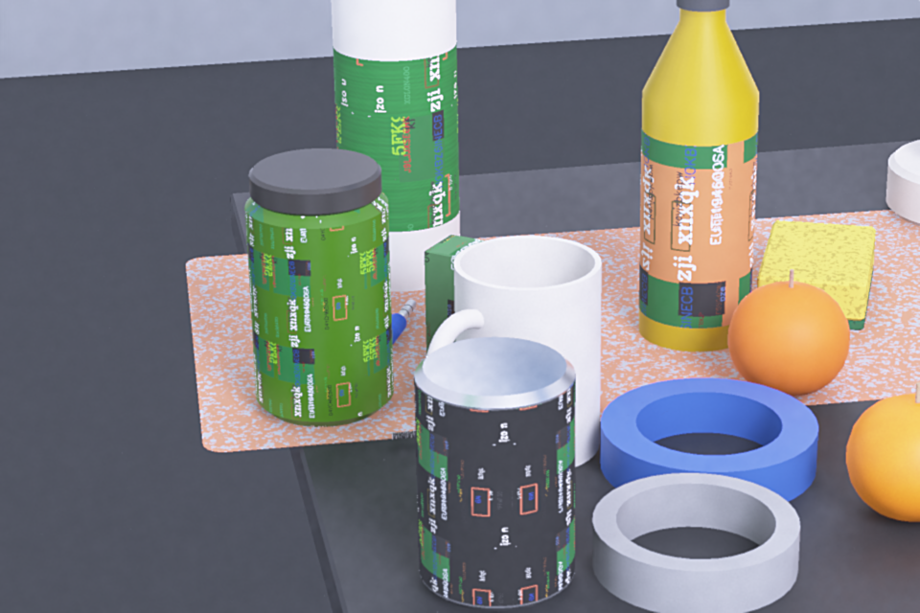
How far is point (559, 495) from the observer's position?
1008 mm

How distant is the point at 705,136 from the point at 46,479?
6.115 ft

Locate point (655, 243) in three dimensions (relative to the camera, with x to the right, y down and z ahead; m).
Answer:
(0.113, -0.036, 1.275)

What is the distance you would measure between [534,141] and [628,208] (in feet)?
8.881

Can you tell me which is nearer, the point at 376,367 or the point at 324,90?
the point at 376,367

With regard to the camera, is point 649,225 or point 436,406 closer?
point 436,406

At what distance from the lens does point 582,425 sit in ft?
3.769

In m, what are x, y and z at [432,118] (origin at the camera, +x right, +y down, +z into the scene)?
(-0.017, -0.115, 1.345)

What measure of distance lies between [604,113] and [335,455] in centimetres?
324.1

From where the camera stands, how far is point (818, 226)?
138.9 cm

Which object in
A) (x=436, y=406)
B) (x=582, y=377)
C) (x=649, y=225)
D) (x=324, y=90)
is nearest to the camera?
(x=436, y=406)

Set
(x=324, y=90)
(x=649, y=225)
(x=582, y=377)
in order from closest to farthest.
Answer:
1. (x=582, y=377)
2. (x=649, y=225)
3. (x=324, y=90)

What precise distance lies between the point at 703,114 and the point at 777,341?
13.6 cm

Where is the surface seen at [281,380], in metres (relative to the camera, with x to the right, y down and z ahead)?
(-0.097, 0.040, 1.193)

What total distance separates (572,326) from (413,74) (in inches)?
10.58

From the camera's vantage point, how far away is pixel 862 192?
1535 mm

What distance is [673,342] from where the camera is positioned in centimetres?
128.9

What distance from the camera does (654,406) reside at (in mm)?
1173

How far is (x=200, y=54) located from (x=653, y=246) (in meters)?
3.533

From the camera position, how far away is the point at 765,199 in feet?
5.004

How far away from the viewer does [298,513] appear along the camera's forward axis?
283.6 centimetres

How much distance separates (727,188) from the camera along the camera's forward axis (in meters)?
1.252

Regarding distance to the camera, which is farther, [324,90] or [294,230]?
[324,90]
